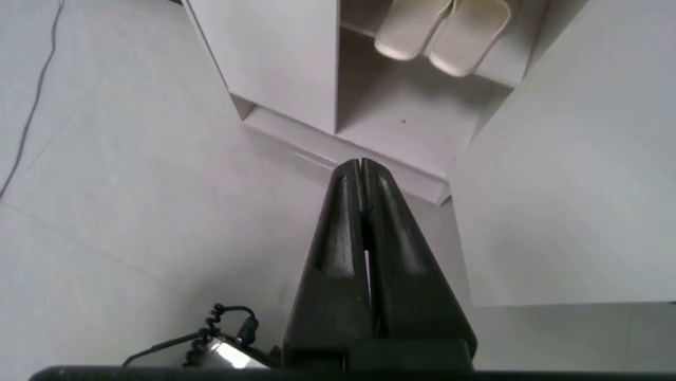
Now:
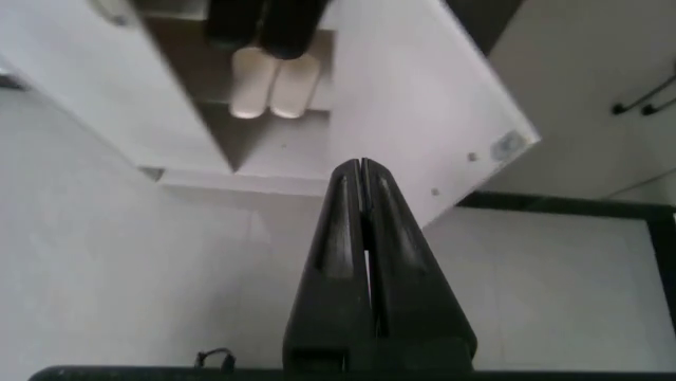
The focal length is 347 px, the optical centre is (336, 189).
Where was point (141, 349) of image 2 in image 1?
[173, 289]
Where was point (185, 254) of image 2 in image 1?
[252, 204]
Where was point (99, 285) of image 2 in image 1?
[157, 204]
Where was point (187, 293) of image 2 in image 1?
[240, 247]
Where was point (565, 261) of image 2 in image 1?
out of view
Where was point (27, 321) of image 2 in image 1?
[79, 215]
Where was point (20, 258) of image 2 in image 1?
[95, 151]
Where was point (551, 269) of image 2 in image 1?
out of view
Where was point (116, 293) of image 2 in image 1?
[170, 219]
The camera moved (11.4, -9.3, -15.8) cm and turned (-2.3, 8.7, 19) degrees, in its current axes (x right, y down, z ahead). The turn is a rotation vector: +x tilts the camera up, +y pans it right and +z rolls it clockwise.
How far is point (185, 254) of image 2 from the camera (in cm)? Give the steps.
Match in image 1: (252, 204)
Lens distortion: small
Corrected for the turn = (252, 204) rotated by (2.3, -8.7, -19) degrees = (203, 227)
Parallax in y = 227 - 254 = -27 px
Pixels from centre = 227 - 189 = 38 px
Depth = (focal length * move down - pixels from centre * move ahead) / parallax = (347 * (-9.3) - 38 * (-15.8)) / (-27) = (-3227.1 - (-600.4)) / (-27) = -2626.7 / (-27) = 97.3 cm
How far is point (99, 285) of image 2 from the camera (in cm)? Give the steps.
Match in image 1: (157, 204)
Lens distortion: small
Corrected for the turn = (157, 204) rotated by (2.3, -8.7, -19) degrees = (100, 263)
Parallax in y = 263 - 285 = -22 px
Pixels from centre = 263 - 189 = 74 px
Depth = (focal length * move down - pixels from centre * move ahead) / parallax = (347 * (-9.3) - 74 * (-15.8)) / (-22) = (-3227.1 - (-1169.2)) / (-22) = -2057.9 / (-22) = 93.5 cm
